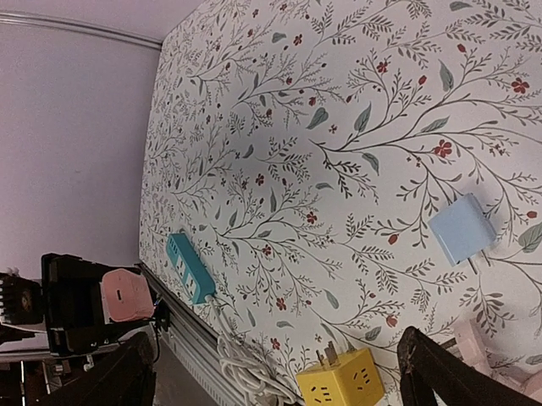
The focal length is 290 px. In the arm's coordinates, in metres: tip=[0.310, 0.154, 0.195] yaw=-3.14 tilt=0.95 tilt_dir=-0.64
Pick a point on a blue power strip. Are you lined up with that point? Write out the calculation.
Blue power strip: pixel (196, 279)
Spot straight below the gripper: (436, 270)
Error right in the picture ≈ -0.374 m
Error up in the picture ≈ -0.047 m
Picture right, in the arm's axes = (cos(yaw), sin(yaw)) = (cos(-3.14), sin(-3.14)) = (-1.000, -0.002)
Picture up, in the arm's axes = (-sin(yaw), cos(yaw)) = (0.002, -1.000)
Move = error right × picture right + error up × picture up = -0.374 × (-1.000, -0.002) + (-0.047) × (0.002, -1.000) = (0.374, 0.048) m
New position = tip + move = (0.310, 0.154) + (0.374, 0.048) = (0.684, 0.202) m
Length of the move = √(0.374² + 0.048²) = 0.377 m
Lined up (within 0.02 m)? 0.377 ≥ 0.02, so no
